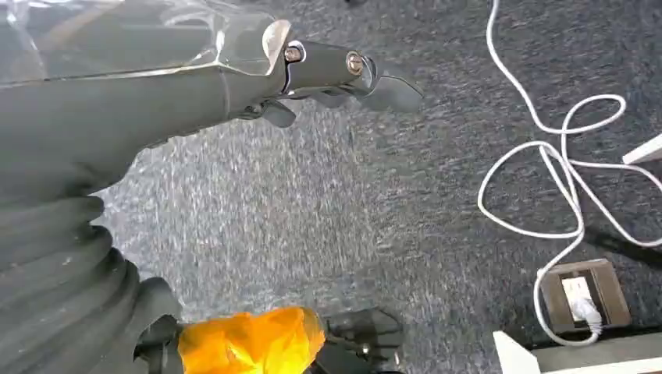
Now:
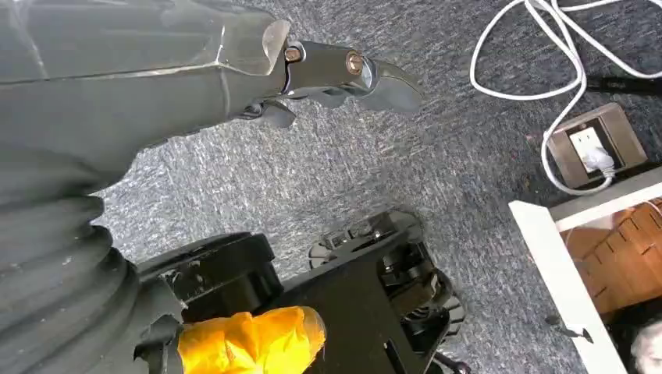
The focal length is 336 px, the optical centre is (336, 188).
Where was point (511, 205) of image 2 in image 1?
[495, 335]
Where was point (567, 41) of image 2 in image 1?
[571, 191]
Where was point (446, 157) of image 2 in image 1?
[440, 270]
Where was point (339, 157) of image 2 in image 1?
[335, 241]
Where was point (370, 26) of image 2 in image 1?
[393, 127]
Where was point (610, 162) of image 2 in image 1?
[597, 318]
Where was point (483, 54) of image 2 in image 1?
[494, 181]
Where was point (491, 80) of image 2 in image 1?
[496, 207]
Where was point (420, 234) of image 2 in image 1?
[399, 342]
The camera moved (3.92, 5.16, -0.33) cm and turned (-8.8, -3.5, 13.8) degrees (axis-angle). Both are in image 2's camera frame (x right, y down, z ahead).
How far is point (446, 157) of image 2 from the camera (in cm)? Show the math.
Same point in image 1: (440, 270)
Lens distortion: small
Without the rotation = (440, 270) rotated by (8.8, 3.5, -13.8) degrees = (471, 189)
Parallax in y = 189 - 157 = 32 px
Pixels from centre = 189 - 188 = 1 px
Depth = (focal length × move down - pixels from centre × move ahead) / parallax = (336 × 5.16 - 1 × (-0.33)) / 32 = (1733.76 - (-0.33)) / 32 = 1734.09 / 32 = 54.2 cm
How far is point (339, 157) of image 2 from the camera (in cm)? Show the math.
Same point in image 1: (335, 241)
Lens distortion: small
Without the rotation = (335, 241) rotated by (8.8, 3.5, -13.8) degrees = (362, 186)
Parallax in y = 186 - 157 = 29 px
Pixels from centre = 186 - 188 = -2 px
Depth = (focal length × move down - pixels from centre × move ahead) / parallax = (336 × 5.16 - (-2) × (-0.33)) / 29 = (1733.76 - 0.66) / 29 = 1733.1 / 29 = 59.8 cm
